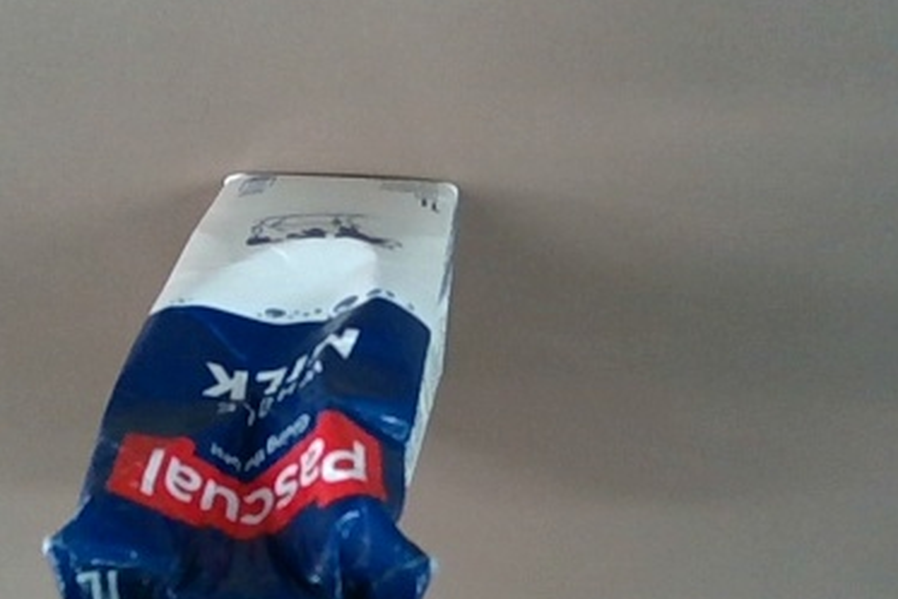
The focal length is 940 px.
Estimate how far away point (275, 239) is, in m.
0.227
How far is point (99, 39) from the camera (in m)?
0.282
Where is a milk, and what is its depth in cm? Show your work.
Location: (275, 544)
Edge pixels: (54, 534), (422, 552)
Span in the image = sqrt((422 - 54)^2 + (552 - 534)^2) = 368 px
True span ≈ 5.5 cm
Distance = focal length * true span / span in the image = 940 * 5.5 / 368 = 14.0 cm
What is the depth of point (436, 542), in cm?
36.0
